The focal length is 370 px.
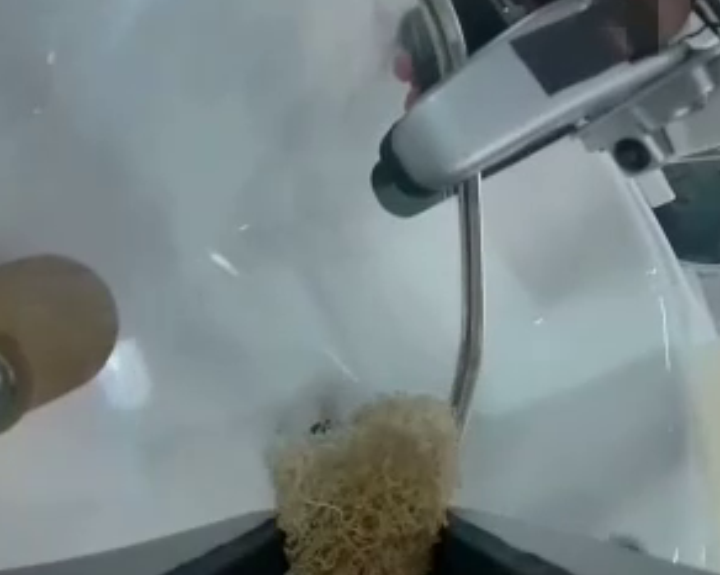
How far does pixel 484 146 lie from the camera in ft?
0.309

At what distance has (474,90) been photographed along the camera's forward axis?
3.51 inches

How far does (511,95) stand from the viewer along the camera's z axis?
88mm

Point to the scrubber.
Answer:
(361,517)

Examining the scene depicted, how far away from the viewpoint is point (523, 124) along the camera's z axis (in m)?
0.091
